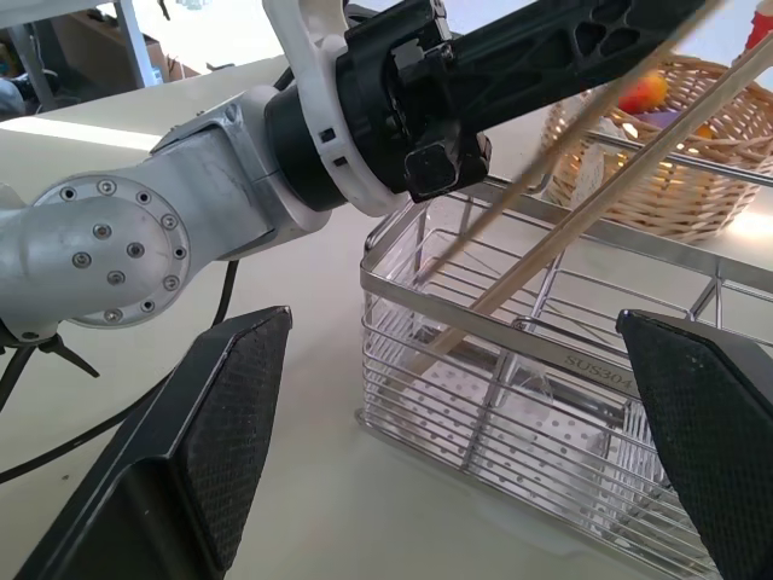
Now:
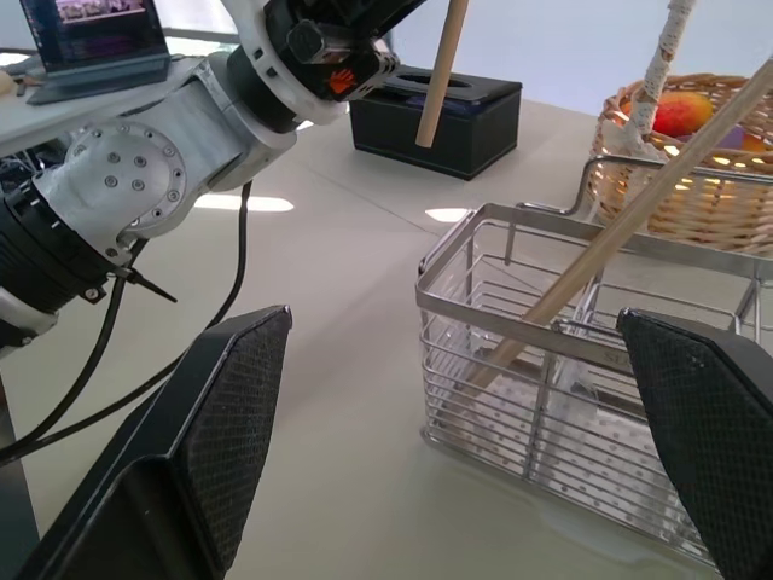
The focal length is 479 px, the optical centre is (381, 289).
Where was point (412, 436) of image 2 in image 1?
[345, 418]
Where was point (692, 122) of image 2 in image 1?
[647, 100]
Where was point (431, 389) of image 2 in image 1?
[370, 375]
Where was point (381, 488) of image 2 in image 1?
[309, 478]
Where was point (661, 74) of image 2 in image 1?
hidden
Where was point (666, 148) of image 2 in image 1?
[624, 125]
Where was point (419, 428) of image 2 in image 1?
[354, 410]
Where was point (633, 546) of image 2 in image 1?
[567, 539]
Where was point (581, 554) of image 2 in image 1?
[516, 547]
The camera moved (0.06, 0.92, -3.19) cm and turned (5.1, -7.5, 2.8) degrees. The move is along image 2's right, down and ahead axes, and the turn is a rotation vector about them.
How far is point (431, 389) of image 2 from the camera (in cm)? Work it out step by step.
In image 1: (370, 375)
Lens distortion: small
Without the rotation = (370, 375) rotated by (-5.1, 7.5, -2.8) degrees = (439, 419)
Shift in y = 419 - 389 = 30 px
Pixels from centre = 419 - 289 = 130 px
Depth = (focal length * move down - pixels from centre * move ahead) / shift = (479 * 0.92 - 130 * (-3.19)) / 30 = (440.68 - (-414.7)) / 30 = 855.38 / 30 = 28.5 cm
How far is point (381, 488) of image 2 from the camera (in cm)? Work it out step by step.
In image 1: (309, 478)
Lens distortion: small
Without the rotation = (309, 478) rotated by (-5.1, 7.5, -2.8) degrees = (381, 529)
Shift in y = 529 - 488 = 41 px
Pixels from centre = 529 - 289 = 240 px
Depth = (focal length * move down - pixels from centre * move ahead) / shift = (479 * 0.92 - 240 * (-3.19)) / 41 = (440.68 - (-765.6)) / 41 = 1206.28 / 41 = 29.4 cm
